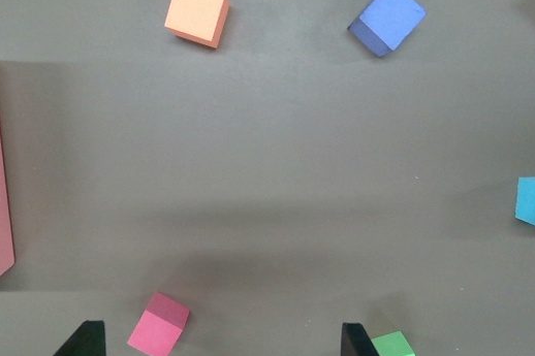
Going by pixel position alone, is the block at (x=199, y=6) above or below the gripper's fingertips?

above

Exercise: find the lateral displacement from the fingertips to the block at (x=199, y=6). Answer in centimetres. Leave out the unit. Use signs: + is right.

-5.0

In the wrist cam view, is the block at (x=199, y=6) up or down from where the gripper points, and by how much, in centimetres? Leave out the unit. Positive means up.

24.3

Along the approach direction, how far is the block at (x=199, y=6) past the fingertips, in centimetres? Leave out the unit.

33.5

